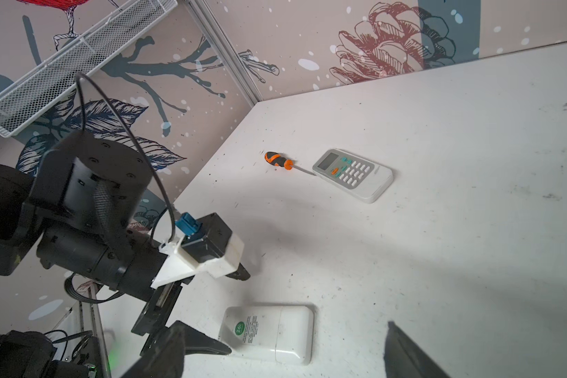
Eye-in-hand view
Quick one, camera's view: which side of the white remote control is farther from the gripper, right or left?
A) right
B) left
A
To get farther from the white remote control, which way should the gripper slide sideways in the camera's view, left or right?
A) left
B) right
A
